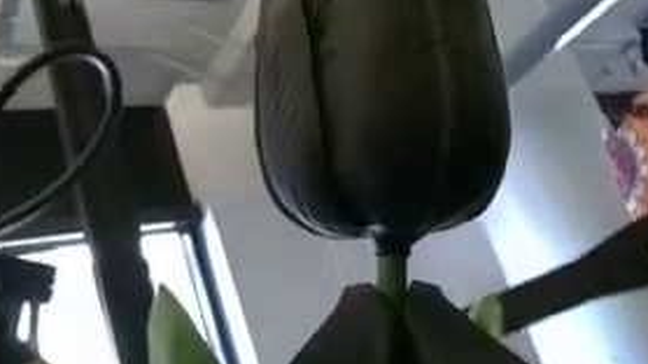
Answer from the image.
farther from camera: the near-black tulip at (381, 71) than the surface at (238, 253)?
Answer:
No
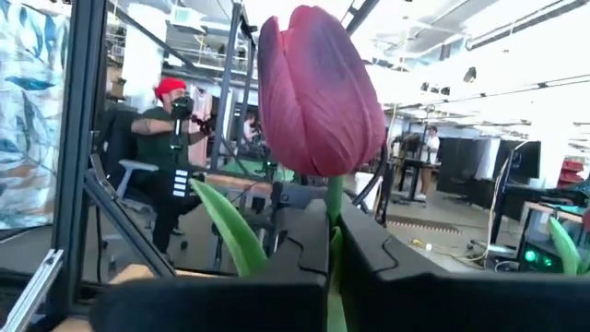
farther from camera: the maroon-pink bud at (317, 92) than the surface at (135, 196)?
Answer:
No
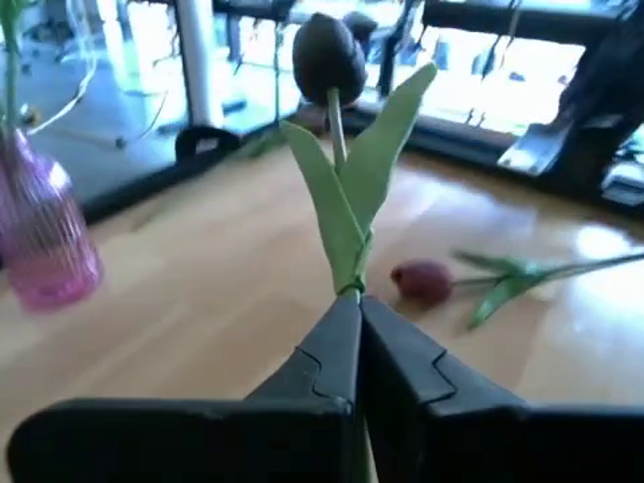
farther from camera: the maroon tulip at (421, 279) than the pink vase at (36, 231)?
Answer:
Yes
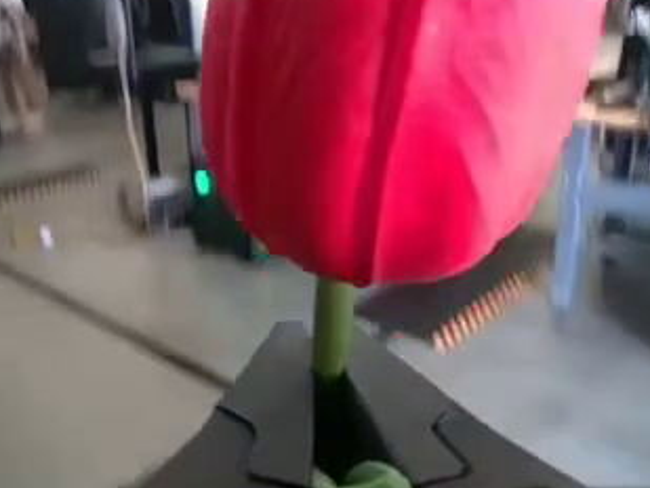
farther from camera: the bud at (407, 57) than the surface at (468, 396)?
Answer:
No
